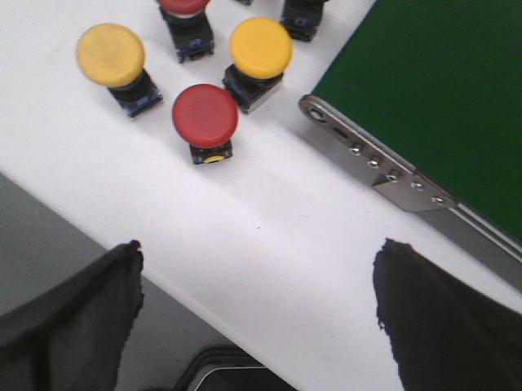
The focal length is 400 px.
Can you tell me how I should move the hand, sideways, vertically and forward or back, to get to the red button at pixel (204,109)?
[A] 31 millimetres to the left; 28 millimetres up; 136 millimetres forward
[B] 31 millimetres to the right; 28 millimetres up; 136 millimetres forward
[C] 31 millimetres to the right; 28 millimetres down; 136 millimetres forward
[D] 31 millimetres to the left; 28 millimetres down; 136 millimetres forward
A
